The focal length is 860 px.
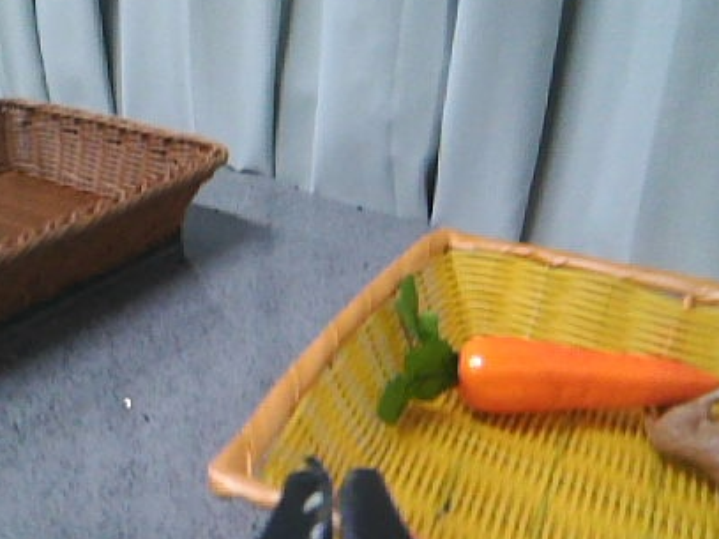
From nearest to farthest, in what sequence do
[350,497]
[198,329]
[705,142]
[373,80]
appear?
[350,497]
[198,329]
[705,142]
[373,80]

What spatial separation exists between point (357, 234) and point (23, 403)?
0.321m

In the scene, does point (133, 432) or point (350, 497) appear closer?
point (350, 497)

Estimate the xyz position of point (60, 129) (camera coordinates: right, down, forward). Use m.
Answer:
(-0.243, -0.113, 0.703)

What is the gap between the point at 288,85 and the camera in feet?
2.547

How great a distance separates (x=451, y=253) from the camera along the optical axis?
21.04 inches

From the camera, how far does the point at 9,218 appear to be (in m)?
0.633

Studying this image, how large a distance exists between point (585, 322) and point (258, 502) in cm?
26.9

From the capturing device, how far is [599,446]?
1.466 feet

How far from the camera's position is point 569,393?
44.6cm

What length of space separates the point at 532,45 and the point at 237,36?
0.262m

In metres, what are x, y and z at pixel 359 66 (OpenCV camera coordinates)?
(0.000, -0.161, 0.692)

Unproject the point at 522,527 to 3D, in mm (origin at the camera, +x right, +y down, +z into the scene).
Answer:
(72, 115, 384)

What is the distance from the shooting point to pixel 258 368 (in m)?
0.500

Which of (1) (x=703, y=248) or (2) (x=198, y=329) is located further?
(1) (x=703, y=248)

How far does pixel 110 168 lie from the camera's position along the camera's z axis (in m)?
0.687

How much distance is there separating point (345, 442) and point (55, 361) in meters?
0.193

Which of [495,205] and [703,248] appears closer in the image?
[703,248]

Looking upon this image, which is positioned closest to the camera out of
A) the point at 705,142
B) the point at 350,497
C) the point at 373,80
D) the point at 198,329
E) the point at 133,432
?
the point at 350,497

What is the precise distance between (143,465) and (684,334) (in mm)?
302

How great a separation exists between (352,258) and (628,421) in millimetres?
256

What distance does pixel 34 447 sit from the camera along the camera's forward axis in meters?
0.414

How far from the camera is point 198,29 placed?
2.511 ft
